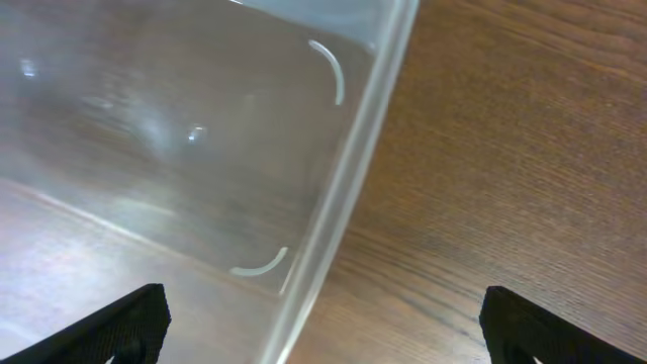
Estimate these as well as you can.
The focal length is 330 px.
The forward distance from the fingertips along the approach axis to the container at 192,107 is 12.9 cm.
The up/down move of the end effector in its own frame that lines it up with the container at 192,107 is 2.9 cm up.
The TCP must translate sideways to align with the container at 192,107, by 7.9 cm left.
